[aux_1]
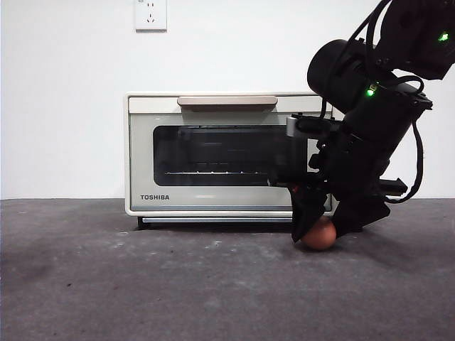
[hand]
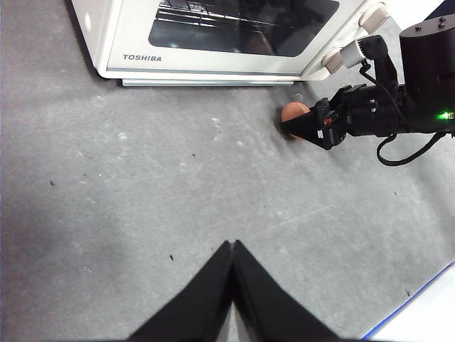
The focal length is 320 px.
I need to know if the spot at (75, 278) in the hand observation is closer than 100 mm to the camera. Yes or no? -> No.
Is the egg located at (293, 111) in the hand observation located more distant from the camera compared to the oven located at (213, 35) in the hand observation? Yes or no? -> Yes.
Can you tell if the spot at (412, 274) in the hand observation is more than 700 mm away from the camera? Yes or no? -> No.
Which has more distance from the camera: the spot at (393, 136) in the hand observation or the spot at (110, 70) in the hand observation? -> spot at (393, 136) in the hand observation
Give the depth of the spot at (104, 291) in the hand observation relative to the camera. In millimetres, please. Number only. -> 263
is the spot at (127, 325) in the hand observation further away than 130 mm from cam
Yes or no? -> Yes.
